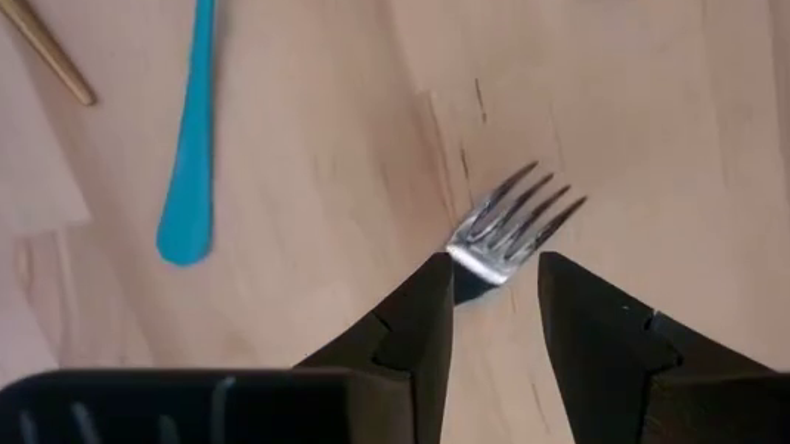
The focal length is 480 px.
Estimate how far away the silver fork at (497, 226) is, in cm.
16.7
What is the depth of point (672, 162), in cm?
15.6
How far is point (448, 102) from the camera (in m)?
0.160
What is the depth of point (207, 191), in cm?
17.6
